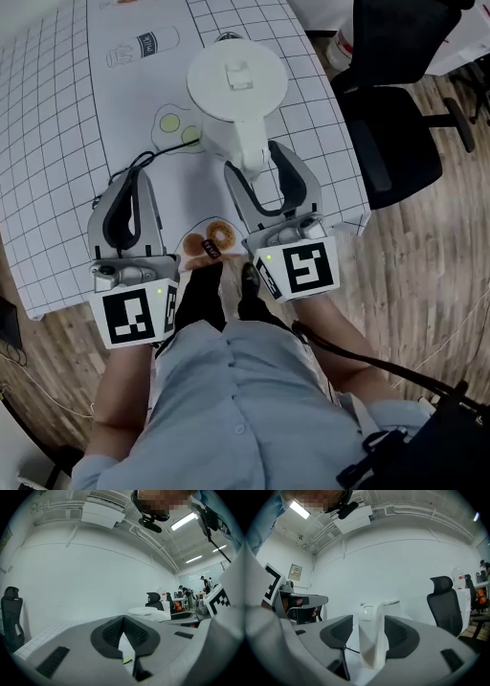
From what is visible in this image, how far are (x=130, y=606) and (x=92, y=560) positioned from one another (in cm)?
108.1

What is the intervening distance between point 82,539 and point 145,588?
176.7 cm

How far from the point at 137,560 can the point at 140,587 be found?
720 millimetres

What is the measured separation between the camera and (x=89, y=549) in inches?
33.38

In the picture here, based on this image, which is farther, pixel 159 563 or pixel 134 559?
pixel 159 563

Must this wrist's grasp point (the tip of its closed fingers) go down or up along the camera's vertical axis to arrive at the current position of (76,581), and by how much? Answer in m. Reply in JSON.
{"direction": "up", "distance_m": 0.142}

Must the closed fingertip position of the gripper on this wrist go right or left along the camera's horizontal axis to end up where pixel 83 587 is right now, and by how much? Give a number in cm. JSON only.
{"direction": "left", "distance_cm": 55.2}

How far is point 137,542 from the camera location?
5.331ft

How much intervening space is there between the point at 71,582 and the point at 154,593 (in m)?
1.24

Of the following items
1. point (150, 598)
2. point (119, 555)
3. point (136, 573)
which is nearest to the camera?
point (150, 598)

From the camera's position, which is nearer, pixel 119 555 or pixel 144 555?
pixel 119 555

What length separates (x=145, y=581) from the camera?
4.586 feet

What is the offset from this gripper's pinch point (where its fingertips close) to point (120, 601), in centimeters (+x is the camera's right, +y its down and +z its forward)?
(-1.6, 18.7, 87.5)

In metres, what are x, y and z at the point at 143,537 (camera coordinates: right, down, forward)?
(0.585, -1.310, 1.181)

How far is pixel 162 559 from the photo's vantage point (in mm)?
2495

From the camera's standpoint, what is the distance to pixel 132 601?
3.617 ft

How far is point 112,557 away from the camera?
3.440 feet

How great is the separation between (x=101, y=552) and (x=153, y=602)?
123.9cm

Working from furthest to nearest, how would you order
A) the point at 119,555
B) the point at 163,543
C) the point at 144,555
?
the point at 163,543 > the point at 144,555 > the point at 119,555

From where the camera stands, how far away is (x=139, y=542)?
5.675 ft

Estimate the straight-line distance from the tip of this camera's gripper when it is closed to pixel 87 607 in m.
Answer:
0.82

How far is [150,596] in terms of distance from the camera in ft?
2.45

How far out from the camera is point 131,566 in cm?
124.9

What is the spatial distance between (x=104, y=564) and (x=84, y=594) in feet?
2.00

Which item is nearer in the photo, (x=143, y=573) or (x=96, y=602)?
(x=96, y=602)

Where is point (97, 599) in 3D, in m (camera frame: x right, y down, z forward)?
(-0.359, 0.181, 0.806)

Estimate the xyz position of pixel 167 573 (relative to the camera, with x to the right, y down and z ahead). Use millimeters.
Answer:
(2404, -736, 2438)
